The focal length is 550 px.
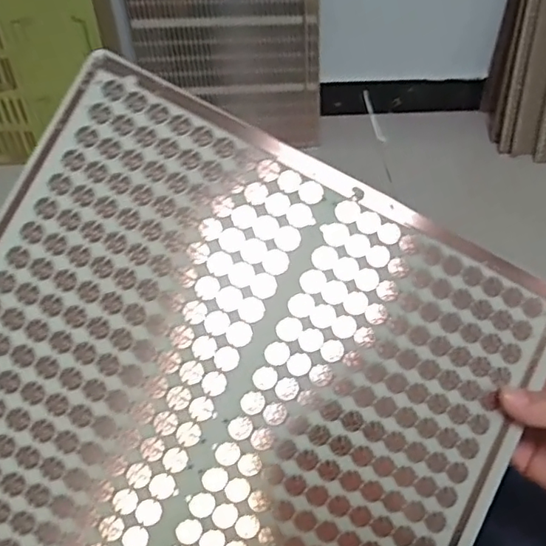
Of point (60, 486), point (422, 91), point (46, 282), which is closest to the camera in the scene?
point (60, 486)

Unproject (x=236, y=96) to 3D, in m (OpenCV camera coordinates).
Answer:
(-0.081, -0.428, 1.535)

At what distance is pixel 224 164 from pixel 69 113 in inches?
3.34

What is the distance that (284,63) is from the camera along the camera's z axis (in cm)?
148.4

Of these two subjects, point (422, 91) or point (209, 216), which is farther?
point (422, 91)

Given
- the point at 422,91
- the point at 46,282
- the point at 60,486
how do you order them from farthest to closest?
the point at 422,91 > the point at 46,282 > the point at 60,486

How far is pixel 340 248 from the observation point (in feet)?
1.001

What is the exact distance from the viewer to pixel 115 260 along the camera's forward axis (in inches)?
11.96

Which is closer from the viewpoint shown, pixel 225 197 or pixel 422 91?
pixel 225 197

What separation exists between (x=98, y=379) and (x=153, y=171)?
0.375ft

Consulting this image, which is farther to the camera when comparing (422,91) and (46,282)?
(422,91)

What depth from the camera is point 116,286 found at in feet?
0.985

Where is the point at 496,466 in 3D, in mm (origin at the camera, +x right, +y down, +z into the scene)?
(125, 108, 279)

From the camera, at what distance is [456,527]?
0.884ft

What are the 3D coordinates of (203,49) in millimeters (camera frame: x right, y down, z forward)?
(-155, -512, 1475)

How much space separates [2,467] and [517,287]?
28.7 cm

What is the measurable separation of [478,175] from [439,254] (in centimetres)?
144.9

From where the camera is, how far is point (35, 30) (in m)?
1.384

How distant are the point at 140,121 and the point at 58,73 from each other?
4.010 feet

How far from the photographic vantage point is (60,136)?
1.053 feet

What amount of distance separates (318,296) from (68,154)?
0.151 metres

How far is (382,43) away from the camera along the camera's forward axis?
2.740 m

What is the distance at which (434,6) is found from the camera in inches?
99.13
